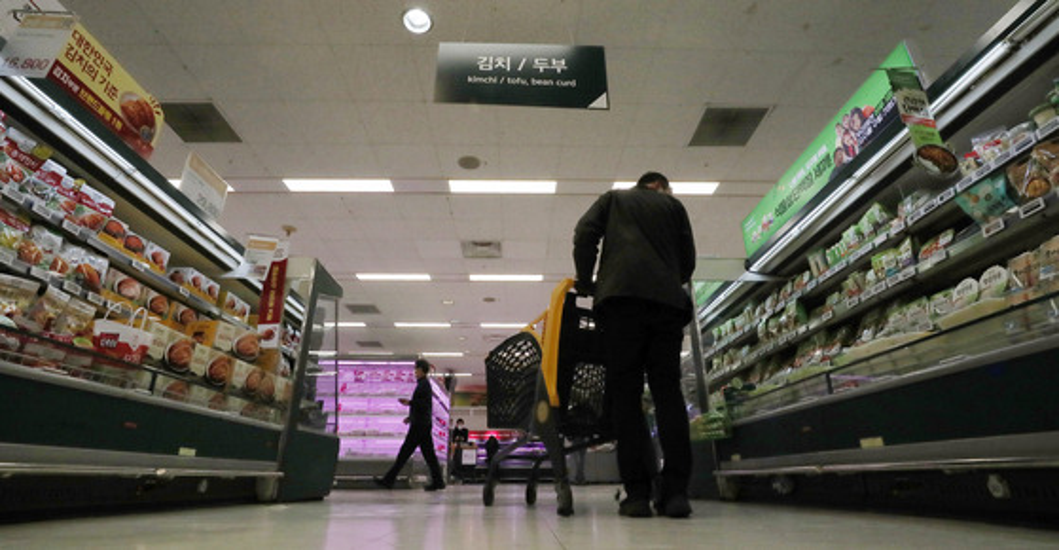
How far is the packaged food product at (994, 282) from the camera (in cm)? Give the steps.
Endpoints: (994, 265), (994, 297)
Physical size ≈ 11.6 cm
Apparent size = 297 - 265 = 32 px
Focal length ≈ 540 px
Distance = focal length * physical size / apparent size = 540 * 11.6 / 32 = 195.8 cm
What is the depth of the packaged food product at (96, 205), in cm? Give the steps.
Endpoints: (76, 196), (112, 216)
Physical size ≈ 19.3 cm
Apparent size = sqrt((112 - 76)^2 + (216 - 196)^2) = 41 px
Distance = focal length * physical size / apparent size = 540 * 19.3 / 41 = 254.2 cm
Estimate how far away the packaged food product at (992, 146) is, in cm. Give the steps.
Endpoints: (972, 153), (1008, 137)
Physical size ≈ 14.9 cm
Apparent size = sqrt((1008 - 972)^2 + (153 - 137)^2) = 39 px
Distance = focal length * physical size / apparent size = 540 * 14.9 / 39 = 206.3 cm
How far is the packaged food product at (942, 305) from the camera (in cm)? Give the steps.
Endpoints: (951, 289), (932, 318)
Physical size ≈ 14.5 cm
Apparent size = sqrt((951 - 932)^2 + (318 - 289)^2) = 35 px
Distance = focal length * physical size / apparent size = 540 * 14.5 / 35 = 223.7 cm
